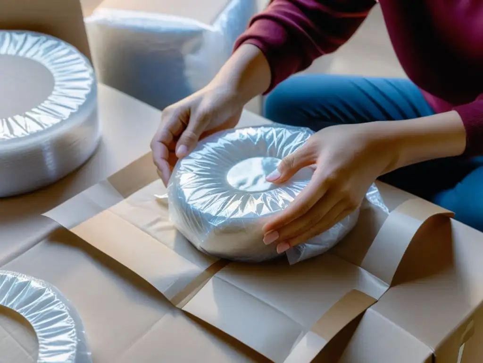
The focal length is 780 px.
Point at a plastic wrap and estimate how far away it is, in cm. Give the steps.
Position in the image: (245, 194)
Opposite edges: (169, 186), (386, 209)
Apparent size = √((386 - 169)² + (209 - 186)²) = 218 px
Actual size ≈ 21.5 cm
Distance = focal length · actual size / apparent size = 780 · 21.5 / 218 = 76.9 cm
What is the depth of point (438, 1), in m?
0.888
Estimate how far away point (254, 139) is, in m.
0.830
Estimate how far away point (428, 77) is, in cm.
93.4
